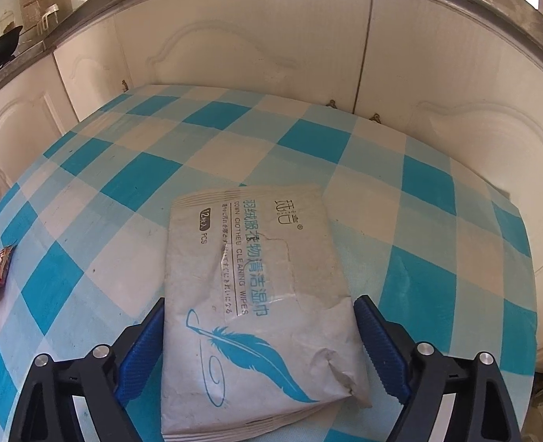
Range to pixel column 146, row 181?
17.5 cm
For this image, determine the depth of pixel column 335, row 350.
8.9 cm
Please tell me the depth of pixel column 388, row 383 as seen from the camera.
6.6 cm
